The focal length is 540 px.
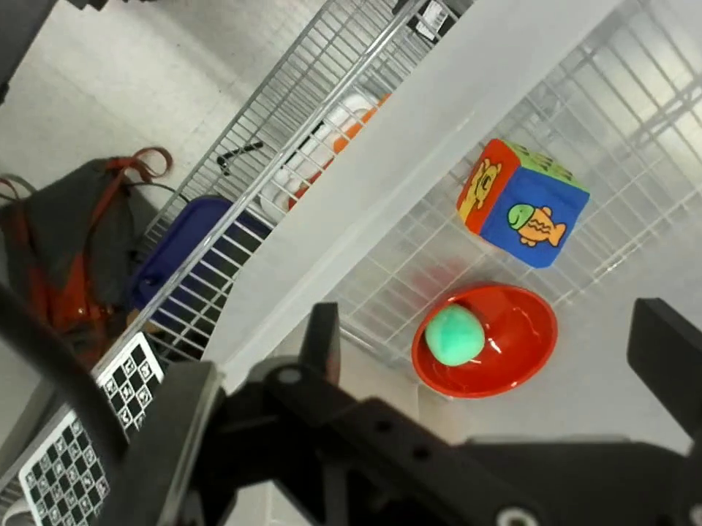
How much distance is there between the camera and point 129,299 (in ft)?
3.612

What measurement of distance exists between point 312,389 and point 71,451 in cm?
68.3

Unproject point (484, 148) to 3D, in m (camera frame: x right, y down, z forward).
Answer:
(0.130, -0.112, 0.514)

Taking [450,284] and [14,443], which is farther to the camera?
[14,443]

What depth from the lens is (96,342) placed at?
3.719ft

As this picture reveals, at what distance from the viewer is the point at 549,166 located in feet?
1.547

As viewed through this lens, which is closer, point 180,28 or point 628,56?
point 628,56

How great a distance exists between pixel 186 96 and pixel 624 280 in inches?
38.53

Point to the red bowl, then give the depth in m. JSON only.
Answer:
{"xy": [519, 337], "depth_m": 0.625}

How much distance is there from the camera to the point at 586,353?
0.660 metres

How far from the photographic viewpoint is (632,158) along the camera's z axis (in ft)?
1.708

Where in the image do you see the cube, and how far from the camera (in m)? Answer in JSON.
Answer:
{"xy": [532, 209], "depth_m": 0.453}

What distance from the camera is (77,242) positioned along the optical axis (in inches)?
46.89

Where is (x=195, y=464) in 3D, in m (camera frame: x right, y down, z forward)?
(-0.026, 0.034, 0.094)

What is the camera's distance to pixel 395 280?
0.592m

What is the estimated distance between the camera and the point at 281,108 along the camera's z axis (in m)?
1.094

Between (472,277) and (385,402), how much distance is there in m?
0.515

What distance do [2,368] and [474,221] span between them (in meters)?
1.057

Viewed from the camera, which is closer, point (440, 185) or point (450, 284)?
point (440, 185)
